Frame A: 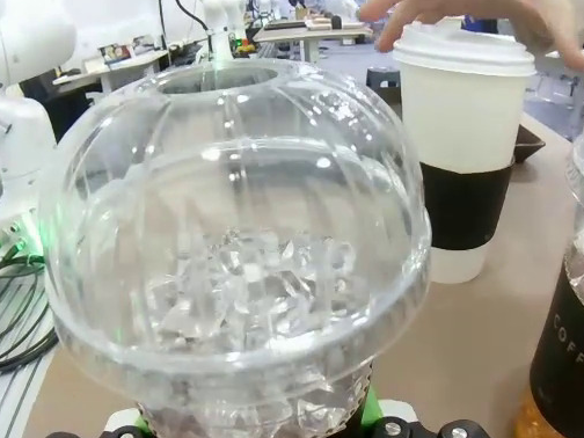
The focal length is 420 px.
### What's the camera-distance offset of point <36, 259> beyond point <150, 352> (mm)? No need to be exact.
~493 mm.

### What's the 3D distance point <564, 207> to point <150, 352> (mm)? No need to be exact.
~416 mm.

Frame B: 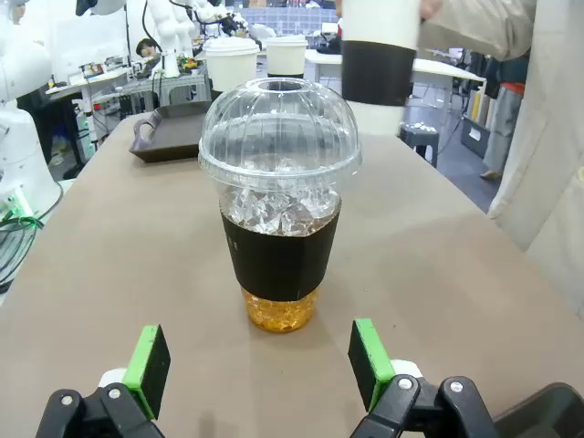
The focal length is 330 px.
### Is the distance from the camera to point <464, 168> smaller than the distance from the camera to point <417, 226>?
No.

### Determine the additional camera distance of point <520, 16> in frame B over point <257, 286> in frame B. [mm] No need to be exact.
~71 mm.

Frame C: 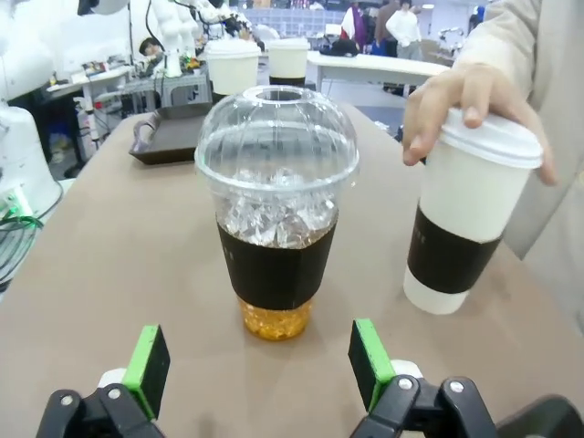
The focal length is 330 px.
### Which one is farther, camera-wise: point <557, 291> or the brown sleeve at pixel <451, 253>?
Point <557, 291>.

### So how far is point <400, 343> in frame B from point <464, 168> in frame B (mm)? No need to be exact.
~2834 mm.

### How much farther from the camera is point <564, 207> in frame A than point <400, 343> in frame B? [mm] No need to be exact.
123 mm.

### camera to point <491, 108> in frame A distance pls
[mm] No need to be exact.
~207 mm.

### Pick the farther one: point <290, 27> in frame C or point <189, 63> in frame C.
Point <290, 27> in frame C.

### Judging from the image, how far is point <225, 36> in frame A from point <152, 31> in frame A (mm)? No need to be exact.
~433 mm.

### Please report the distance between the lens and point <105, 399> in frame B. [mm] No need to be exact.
~75 mm.

